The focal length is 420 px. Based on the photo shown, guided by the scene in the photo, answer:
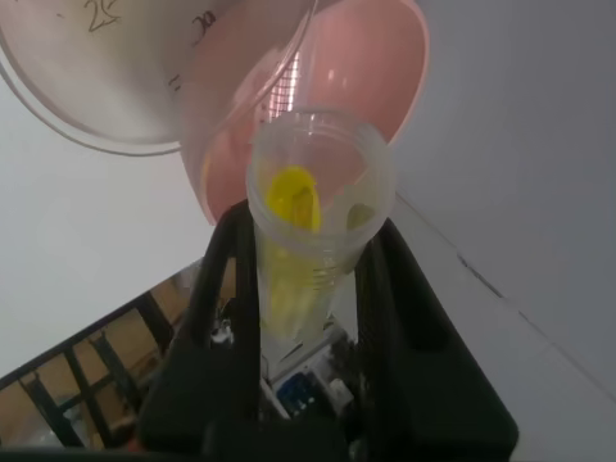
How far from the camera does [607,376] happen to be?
13.48 inches

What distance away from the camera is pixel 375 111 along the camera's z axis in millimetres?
274

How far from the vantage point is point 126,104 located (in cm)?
21.4

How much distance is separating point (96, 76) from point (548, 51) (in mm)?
247

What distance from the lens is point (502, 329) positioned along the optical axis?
1.357 ft

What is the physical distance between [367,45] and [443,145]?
136 mm

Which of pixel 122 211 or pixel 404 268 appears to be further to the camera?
pixel 122 211

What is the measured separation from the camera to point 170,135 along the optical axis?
0.249 metres

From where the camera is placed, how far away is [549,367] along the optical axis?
38.7 cm

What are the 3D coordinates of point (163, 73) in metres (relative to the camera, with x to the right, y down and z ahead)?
(-0.077, -0.084, 0.216)

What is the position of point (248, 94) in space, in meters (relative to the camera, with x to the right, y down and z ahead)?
(-0.023, -0.053, 0.160)

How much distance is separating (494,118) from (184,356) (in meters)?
0.289

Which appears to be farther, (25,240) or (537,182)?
(537,182)

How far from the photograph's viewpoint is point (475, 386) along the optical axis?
7.5 cm

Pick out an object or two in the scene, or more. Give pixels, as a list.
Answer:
- beaker (137,77)

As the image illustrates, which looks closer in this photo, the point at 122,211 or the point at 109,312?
the point at 122,211

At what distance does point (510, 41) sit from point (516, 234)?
0.146 metres

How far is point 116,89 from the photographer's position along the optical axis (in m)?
0.204
